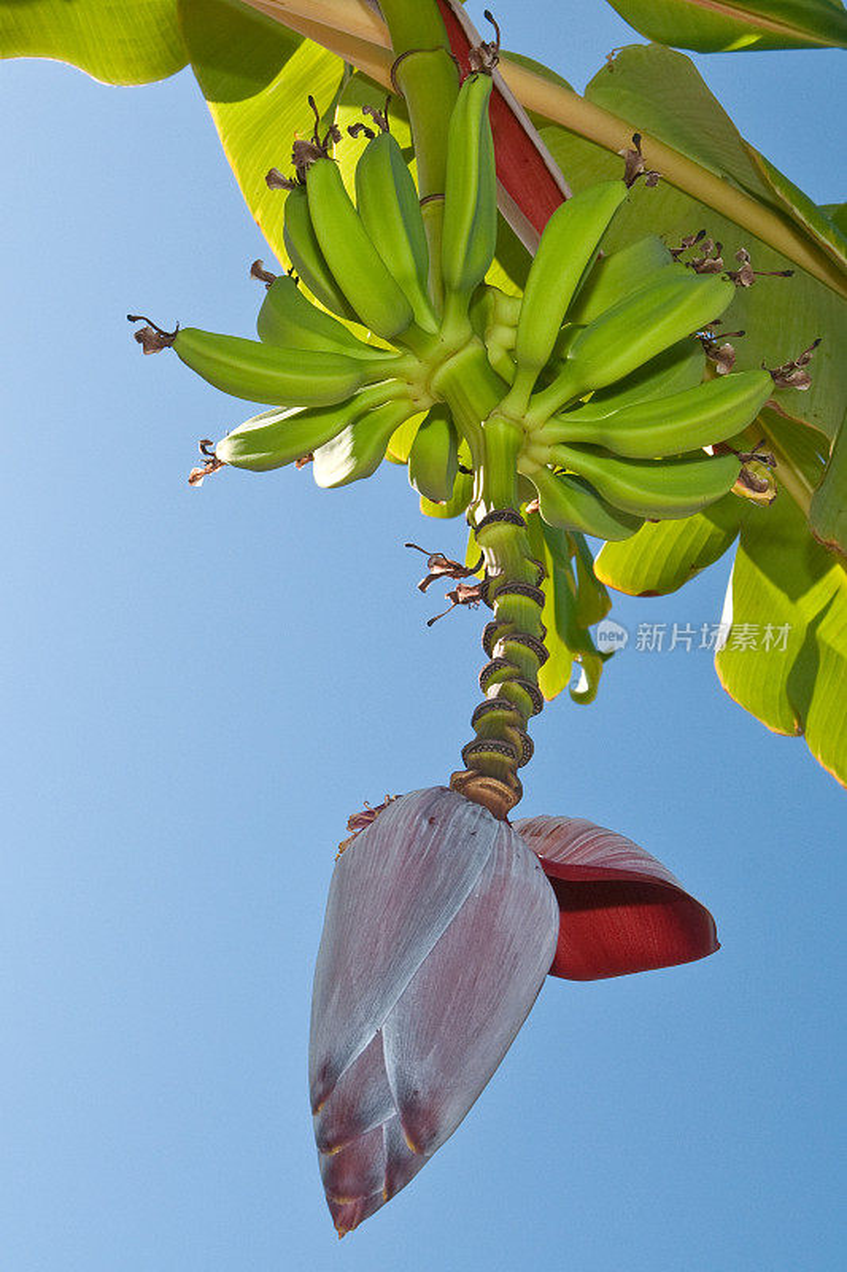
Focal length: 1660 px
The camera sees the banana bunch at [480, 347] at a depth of 97.3cm.
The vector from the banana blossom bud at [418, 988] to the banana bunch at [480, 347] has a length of 39.4cm.
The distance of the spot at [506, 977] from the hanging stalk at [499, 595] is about 21.3cm.
